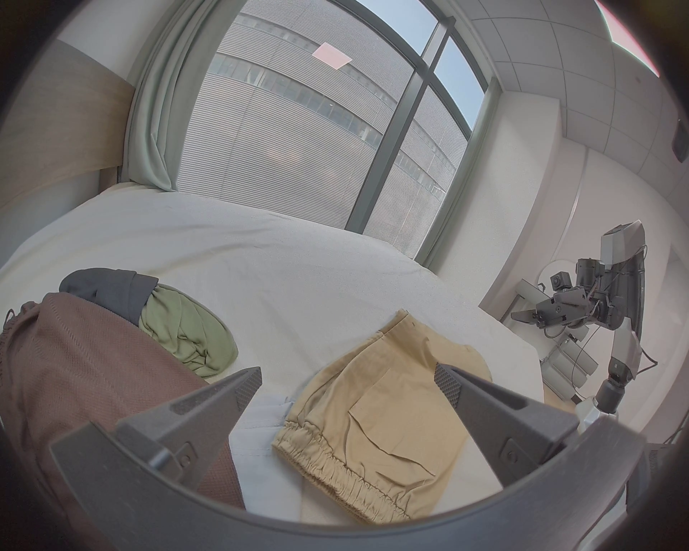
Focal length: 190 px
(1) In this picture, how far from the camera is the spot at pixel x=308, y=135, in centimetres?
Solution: ~100.8 centimetres
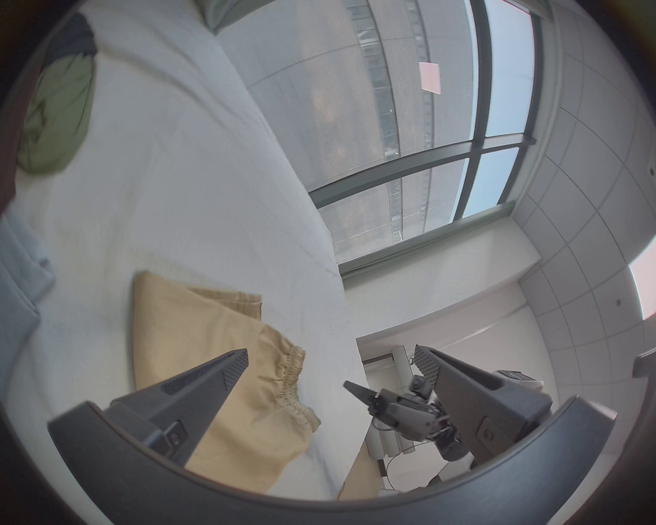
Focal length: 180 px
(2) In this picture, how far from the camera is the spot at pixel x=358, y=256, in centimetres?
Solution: ~211.5 centimetres
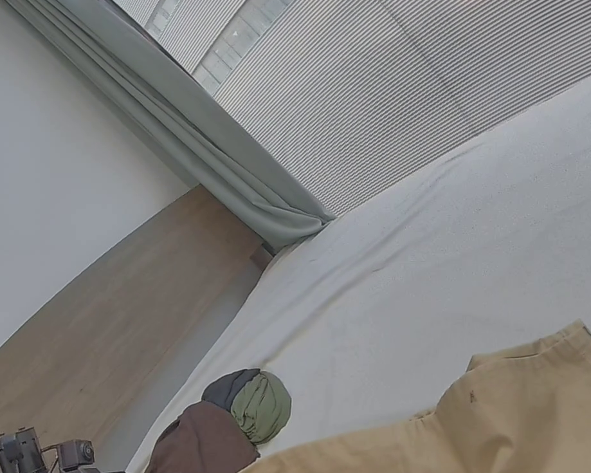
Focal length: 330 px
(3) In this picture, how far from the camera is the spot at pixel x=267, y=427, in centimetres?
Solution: ~44.1 centimetres
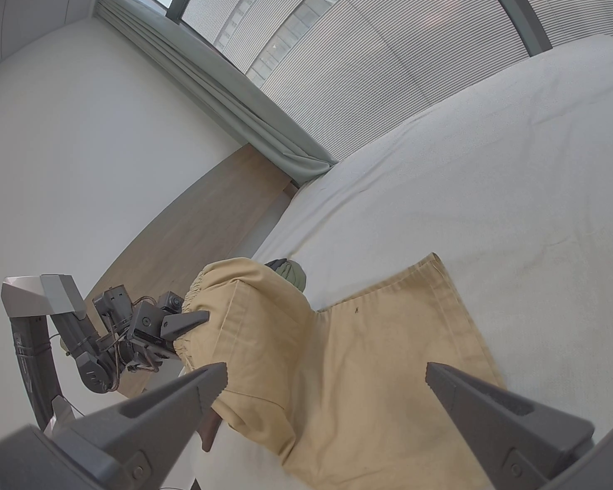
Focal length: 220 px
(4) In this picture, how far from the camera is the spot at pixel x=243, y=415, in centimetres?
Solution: ~17.6 centimetres
